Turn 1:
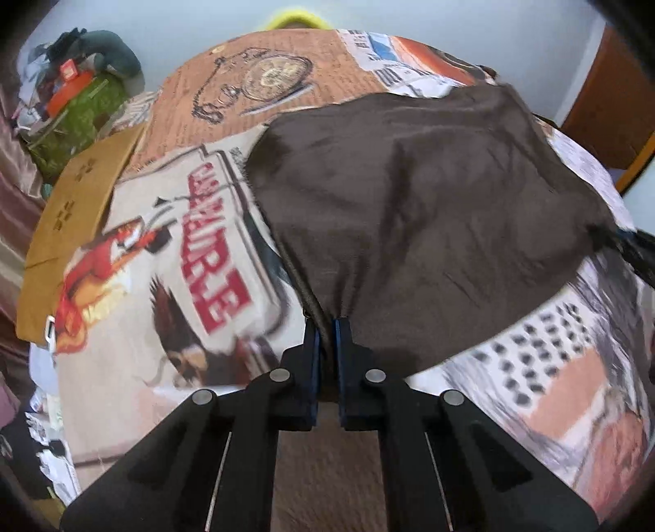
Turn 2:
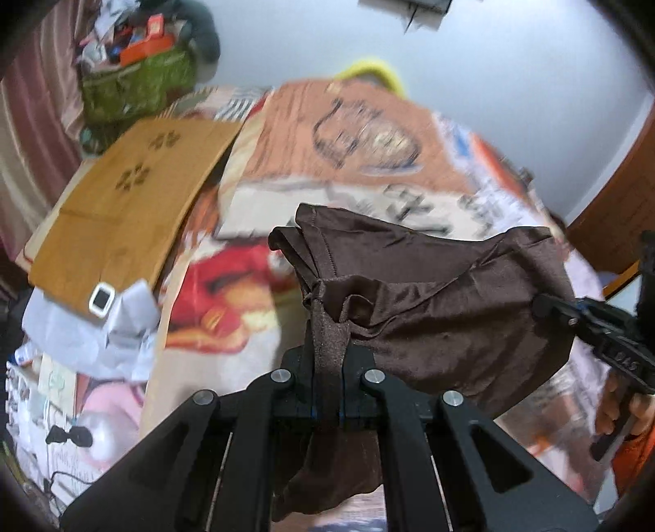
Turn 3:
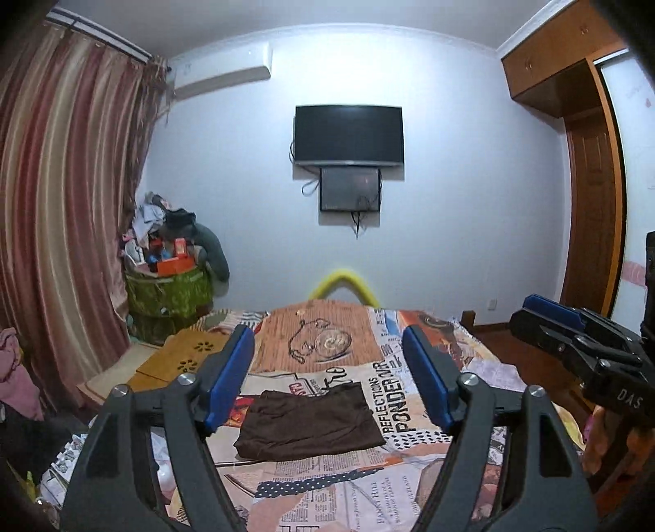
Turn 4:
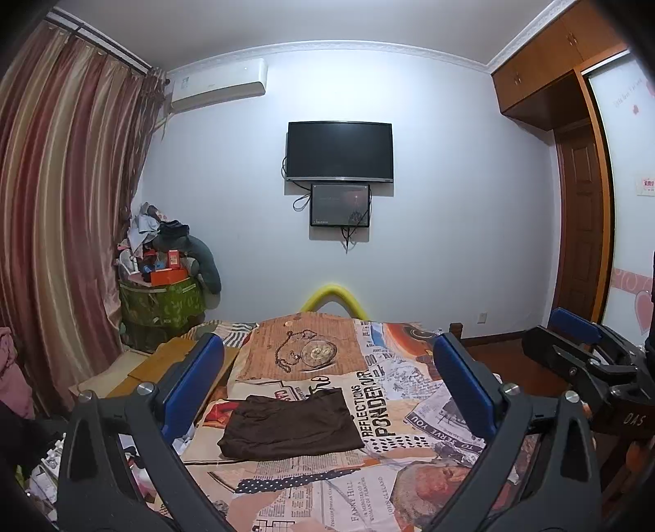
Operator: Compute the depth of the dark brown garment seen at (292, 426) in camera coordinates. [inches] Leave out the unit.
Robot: 17.3
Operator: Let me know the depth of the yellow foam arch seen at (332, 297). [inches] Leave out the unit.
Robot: 71.1
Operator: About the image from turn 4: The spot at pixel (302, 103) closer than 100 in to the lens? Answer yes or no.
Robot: Yes.
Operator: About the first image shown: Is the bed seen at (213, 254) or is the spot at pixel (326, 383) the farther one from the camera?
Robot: bed seen at (213, 254)
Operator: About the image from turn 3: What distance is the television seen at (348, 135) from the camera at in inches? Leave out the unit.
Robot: 59.8
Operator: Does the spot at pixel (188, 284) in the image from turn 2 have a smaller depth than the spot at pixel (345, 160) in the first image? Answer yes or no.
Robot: No.
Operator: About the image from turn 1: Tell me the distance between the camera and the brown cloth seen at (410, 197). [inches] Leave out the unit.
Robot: 6.1
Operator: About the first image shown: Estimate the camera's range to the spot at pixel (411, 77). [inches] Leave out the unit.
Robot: 11.2
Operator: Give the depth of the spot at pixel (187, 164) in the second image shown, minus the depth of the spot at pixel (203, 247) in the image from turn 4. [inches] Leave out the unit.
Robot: -49.2
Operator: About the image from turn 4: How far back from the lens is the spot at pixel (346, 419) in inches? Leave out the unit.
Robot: 18.3
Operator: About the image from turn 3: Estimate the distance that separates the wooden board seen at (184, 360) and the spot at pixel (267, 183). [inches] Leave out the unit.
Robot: 51.7
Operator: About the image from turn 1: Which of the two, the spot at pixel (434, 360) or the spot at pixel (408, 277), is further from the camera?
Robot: spot at pixel (408, 277)
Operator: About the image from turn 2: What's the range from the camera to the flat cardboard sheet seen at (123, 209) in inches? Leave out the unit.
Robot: 12.6
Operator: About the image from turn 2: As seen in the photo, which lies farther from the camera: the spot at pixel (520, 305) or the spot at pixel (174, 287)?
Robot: spot at pixel (174, 287)
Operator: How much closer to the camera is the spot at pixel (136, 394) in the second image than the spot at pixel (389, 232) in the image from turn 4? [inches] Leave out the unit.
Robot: 60.0
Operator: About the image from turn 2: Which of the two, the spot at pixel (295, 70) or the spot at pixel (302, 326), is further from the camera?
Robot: spot at pixel (295, 70)
